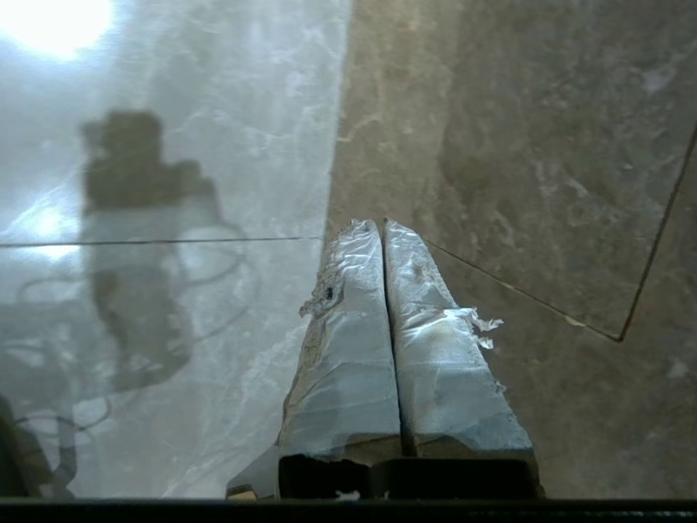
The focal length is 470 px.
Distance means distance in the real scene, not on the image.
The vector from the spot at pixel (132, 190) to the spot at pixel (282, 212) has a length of 18.4 centimetres.
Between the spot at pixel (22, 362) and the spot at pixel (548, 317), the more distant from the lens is the spot at pixel (22, 362).
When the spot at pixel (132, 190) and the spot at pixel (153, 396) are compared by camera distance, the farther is the spot at pixel (153, 396).
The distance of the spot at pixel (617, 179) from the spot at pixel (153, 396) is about 58.6 centimetres.
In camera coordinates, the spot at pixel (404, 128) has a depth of 48.4 centimetres.
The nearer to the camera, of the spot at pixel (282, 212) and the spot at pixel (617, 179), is the spot at pixel (617, 179).
